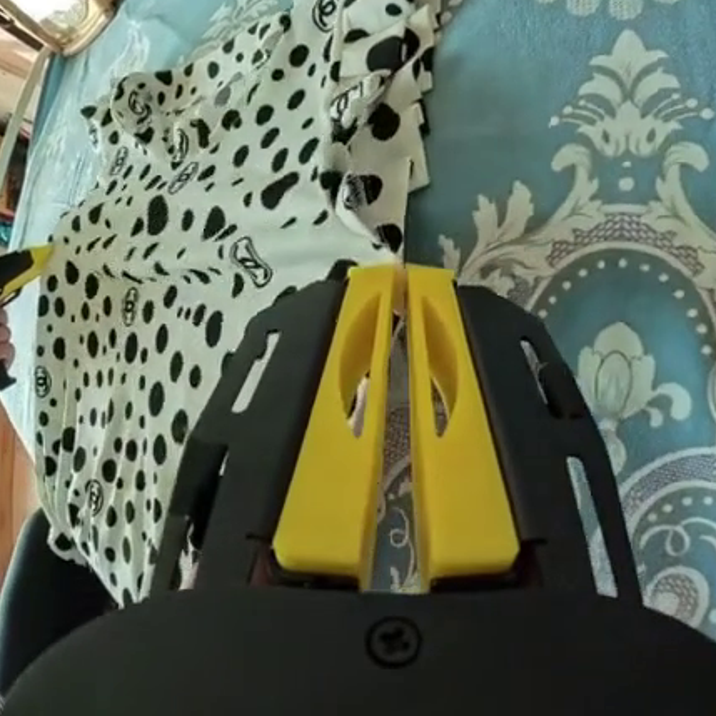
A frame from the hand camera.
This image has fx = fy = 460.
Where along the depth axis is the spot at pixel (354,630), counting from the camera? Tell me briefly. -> Measured from the camera, the spot at pixel (354,630) is 2.0 inches away.
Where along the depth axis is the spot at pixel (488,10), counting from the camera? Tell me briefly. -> Measured from the camera, the spot at pixel (488,10) is 8.6 inches away.
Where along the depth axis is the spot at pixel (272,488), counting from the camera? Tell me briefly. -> Measured from the camera, the spot at pixel (272,488) is 2.8 inches away.
